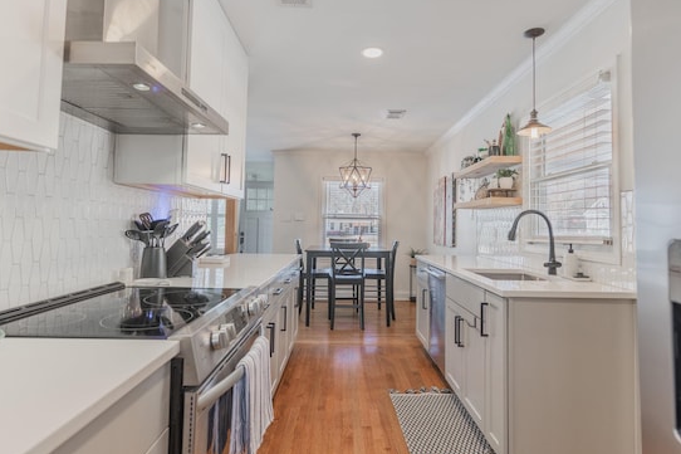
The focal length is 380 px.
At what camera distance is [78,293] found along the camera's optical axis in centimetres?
153

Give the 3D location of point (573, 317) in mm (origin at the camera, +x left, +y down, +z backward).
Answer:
(-1026, 396, -1638)

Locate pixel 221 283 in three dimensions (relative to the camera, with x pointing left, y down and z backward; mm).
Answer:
(560, 265, -1806)

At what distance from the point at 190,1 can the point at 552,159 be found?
232 centimetres

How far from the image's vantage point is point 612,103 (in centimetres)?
188

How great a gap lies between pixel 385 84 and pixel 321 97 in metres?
0.71

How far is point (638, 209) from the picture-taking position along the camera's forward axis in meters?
0.68

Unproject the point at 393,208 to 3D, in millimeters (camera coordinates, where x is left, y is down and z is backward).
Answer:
(-884, -318, -6158)

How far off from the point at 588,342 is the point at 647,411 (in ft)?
3.56

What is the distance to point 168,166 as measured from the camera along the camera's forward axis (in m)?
1.82

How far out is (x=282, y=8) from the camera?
2149 millimetres

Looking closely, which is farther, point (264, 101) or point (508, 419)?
point (264, 101)

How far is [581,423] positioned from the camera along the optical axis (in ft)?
5.31

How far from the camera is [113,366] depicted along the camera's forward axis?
77 cm

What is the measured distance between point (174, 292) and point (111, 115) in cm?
78

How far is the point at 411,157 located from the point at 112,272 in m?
5.08

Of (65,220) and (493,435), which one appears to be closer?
(65,220)

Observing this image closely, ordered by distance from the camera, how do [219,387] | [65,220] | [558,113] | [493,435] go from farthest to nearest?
[558,113] → [493,435] → [65,220] → [219,387]

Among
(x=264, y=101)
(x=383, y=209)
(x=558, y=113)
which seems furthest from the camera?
(x=383, y=209)

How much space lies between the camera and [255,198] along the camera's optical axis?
7930 millimetres

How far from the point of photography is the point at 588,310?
1.63 metres

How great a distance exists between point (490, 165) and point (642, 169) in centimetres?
245

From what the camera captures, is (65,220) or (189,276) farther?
(189,276)
